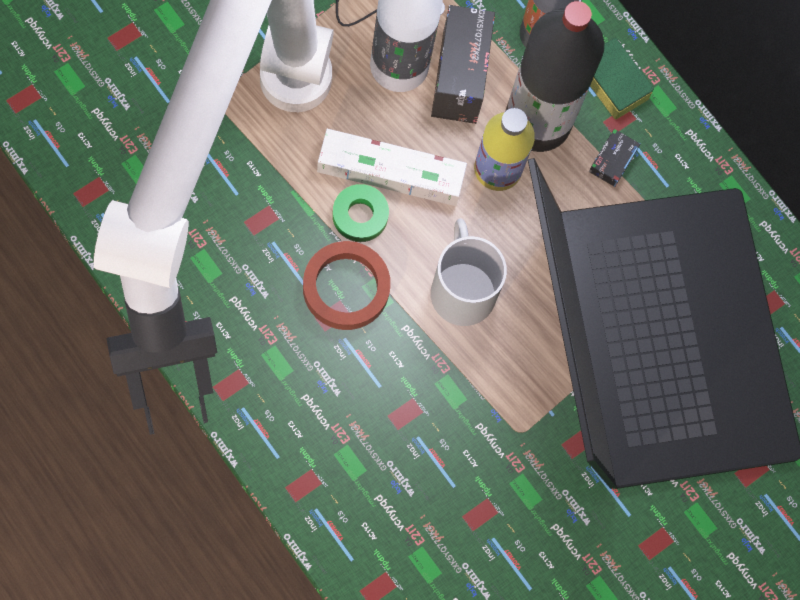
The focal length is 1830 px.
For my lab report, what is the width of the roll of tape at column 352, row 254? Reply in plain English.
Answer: About 0.1 m.
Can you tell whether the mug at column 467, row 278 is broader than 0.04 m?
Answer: yes
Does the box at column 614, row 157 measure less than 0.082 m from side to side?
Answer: yes
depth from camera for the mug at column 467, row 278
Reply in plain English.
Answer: Maybe 2.3 m.
